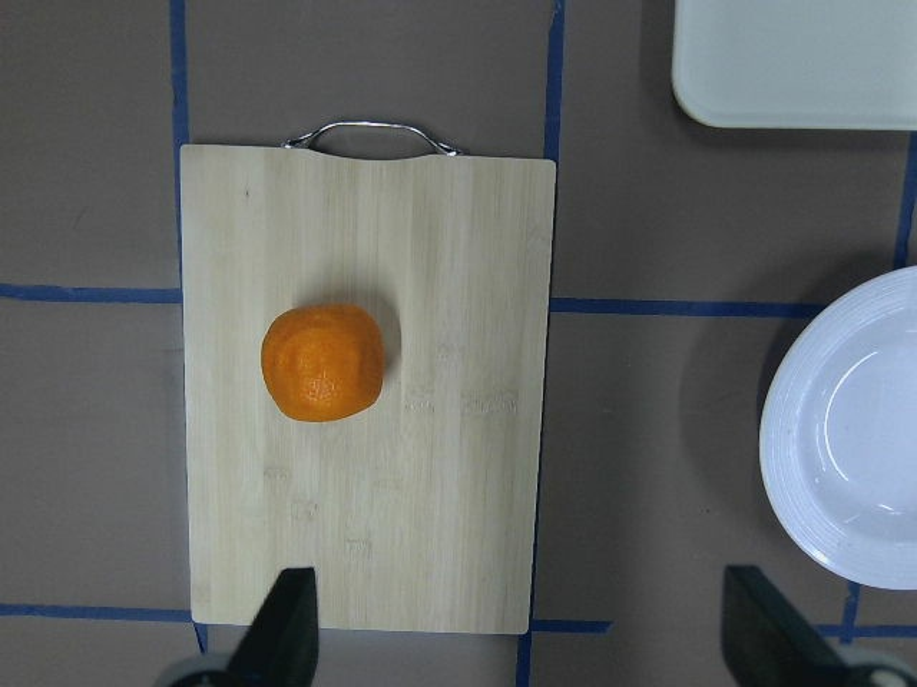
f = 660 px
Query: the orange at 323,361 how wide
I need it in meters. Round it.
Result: ~0.07m
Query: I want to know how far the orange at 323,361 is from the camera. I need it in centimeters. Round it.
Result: ~38cm
